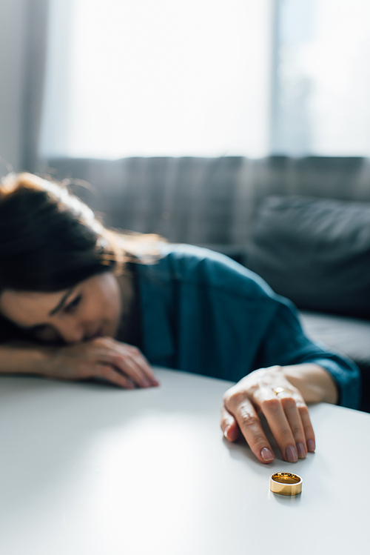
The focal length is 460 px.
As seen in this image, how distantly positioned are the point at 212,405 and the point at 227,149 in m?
1.79

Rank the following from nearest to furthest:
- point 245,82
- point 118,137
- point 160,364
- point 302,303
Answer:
point 160,364, point 302,303, point 245,82, point 118,137

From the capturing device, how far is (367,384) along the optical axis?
1197 millimetres

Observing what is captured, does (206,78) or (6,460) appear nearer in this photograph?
(6,460)

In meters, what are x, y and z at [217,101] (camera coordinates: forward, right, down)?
(2.22, 0.15, -0.84)

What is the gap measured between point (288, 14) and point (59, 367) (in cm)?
190

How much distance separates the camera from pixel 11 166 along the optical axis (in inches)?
109

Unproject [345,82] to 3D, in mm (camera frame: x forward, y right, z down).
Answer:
(1914, 660, -802)

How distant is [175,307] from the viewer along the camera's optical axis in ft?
3.44

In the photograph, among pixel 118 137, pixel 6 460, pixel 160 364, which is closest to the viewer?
pixel 6 460

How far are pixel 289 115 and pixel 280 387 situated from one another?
5.66 feet

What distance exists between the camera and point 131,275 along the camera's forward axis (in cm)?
104

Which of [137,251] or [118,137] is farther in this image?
[118,137]

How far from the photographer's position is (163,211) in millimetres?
2490

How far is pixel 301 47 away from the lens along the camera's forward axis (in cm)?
201

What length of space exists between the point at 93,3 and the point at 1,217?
2.21m

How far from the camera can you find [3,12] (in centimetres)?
268

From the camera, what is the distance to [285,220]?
188 cm

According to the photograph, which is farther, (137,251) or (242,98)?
(242,98)

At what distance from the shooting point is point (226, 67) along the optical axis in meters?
2.18

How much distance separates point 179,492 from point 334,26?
6.64 ft

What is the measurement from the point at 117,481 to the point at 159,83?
2.26m

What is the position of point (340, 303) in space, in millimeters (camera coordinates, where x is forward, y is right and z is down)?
(1635, 548, 91)
